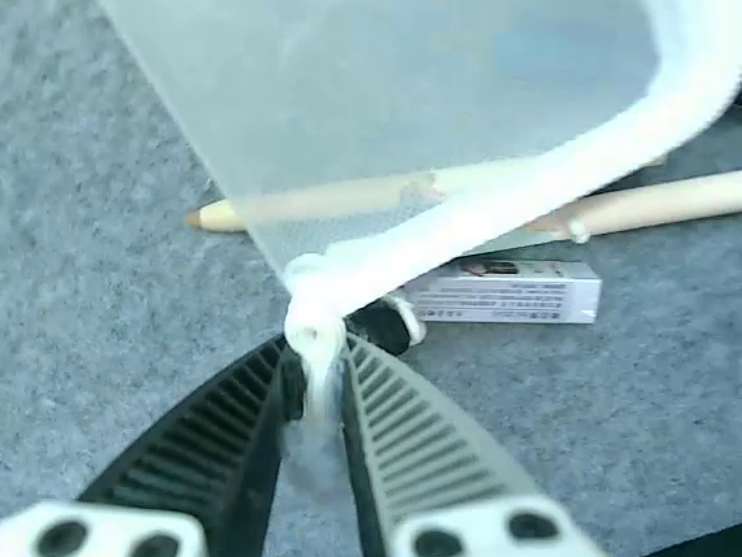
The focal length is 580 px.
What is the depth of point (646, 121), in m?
0.17
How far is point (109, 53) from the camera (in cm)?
17.8
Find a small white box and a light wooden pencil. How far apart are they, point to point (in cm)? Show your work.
Small white box: at (503, 291), depth ≈ 18.2 cm
Light wooden pencil: at (679, 203), depth ≈ 16.8 cm
Offset in the image plane ≈ 5.3 cm
Depth offset = 18.2 − 16.8 = 1.4 cm
Straight-line distance = √(offset in the image plane² + depth offset²) = √(5.3² + 1.4²) = 5.5 cm
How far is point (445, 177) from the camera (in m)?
0.18
